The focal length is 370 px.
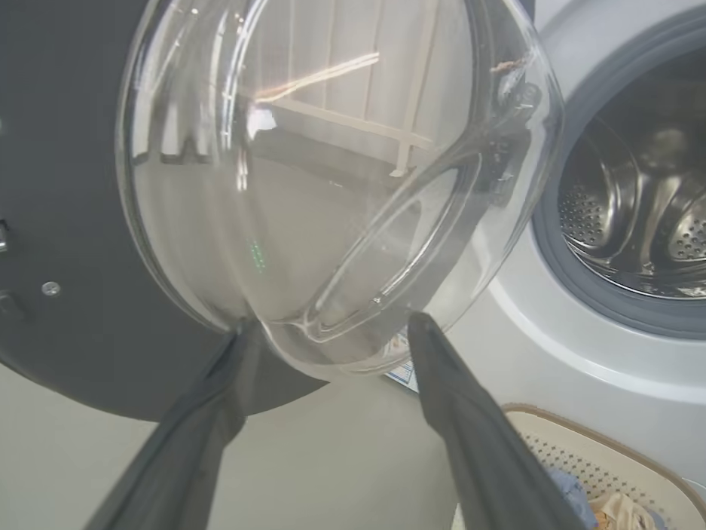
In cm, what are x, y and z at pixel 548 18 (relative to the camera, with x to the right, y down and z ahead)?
(17.5, -22.1, 32.7)

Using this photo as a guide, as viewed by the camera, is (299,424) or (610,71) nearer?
(610,71)

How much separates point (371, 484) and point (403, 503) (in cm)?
4.9

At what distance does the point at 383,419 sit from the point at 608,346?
346 mm

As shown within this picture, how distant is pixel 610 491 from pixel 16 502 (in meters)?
0.77

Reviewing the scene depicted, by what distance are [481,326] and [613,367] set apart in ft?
0.54

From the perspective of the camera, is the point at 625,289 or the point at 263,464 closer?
the point at 625,289

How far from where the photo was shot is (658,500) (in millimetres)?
467

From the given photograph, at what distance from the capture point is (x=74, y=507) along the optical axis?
0.44 metres

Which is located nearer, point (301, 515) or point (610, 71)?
point (610, 71)

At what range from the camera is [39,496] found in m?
0.44

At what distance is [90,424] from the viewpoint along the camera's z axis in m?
0.52

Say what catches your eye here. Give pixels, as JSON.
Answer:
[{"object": "glass bowl", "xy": [314, 184]}]

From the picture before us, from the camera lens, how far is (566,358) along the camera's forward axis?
48.7cm

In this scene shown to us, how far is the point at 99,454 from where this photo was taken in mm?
495

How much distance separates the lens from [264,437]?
0.56 meters

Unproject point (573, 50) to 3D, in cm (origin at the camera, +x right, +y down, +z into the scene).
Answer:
(20.3, -19.8, 33.8)

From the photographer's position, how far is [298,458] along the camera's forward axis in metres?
0.55
